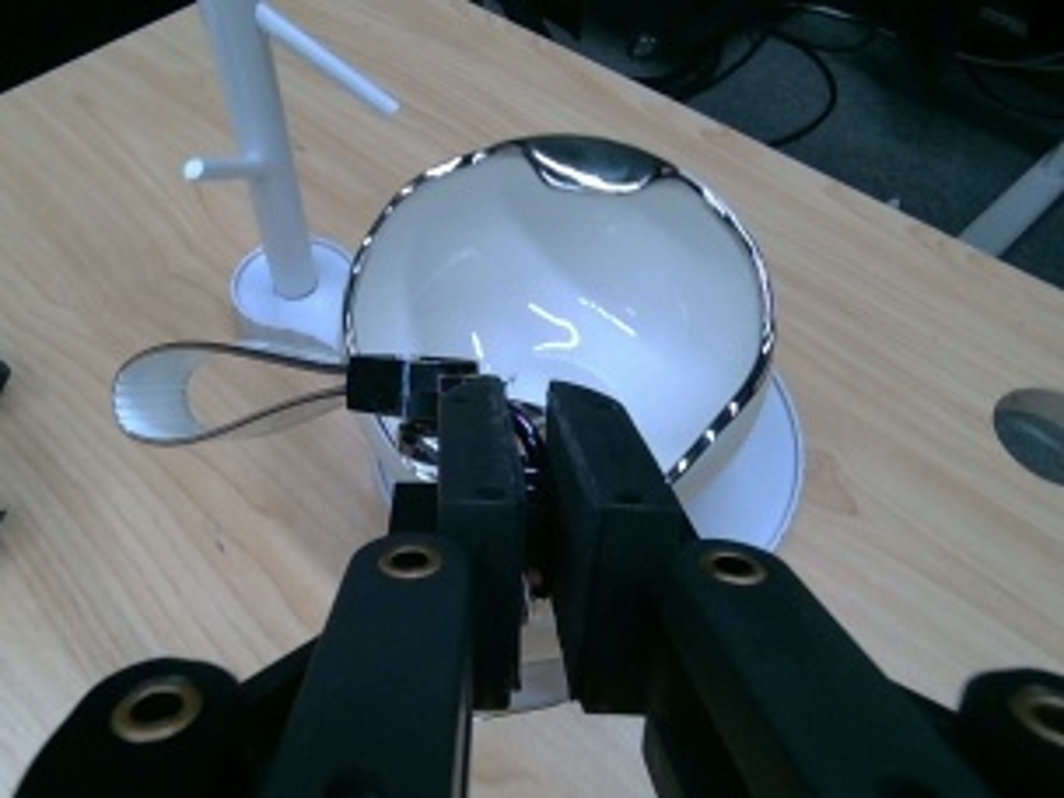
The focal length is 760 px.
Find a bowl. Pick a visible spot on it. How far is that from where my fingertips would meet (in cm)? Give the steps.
Where the fingertips would meet: at (520, 463), depth ≈ 11.2 cm
Bowl: at (558, 264), depth ≈ 28.6 cm
Ahead = object depth - fingertip depth = 28.6 - 11.2 = 17.4 cm
Right of the fingertips ≈ 2.8 cm
Down from the fingertips ≈ -6.5 cm
Distance = sqrt(ahead^2 + right^2 + down^2) = sqrt(17.4^2 + 2.8^2 + (-6.5)^2) = 18.8 cm
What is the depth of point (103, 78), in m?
0.461
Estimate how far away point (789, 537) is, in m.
0.287
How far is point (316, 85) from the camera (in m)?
0.456
